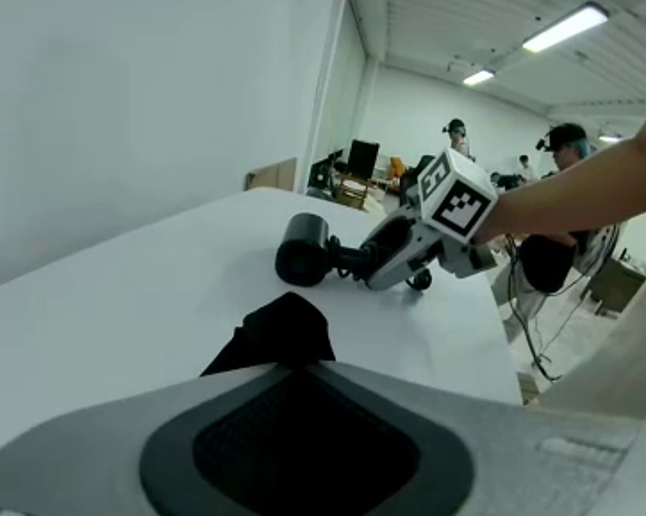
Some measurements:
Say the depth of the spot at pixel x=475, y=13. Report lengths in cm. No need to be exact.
Looks like 213cm.
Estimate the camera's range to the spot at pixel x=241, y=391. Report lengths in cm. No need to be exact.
Estimated at 8cm.
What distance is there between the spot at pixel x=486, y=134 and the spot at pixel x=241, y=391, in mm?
That's roughly 5699mm.
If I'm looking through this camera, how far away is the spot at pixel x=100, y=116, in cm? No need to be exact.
It's about 34cm away.
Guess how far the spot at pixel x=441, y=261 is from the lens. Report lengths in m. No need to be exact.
Depth: 0.34m.
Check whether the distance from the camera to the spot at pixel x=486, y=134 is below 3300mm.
No
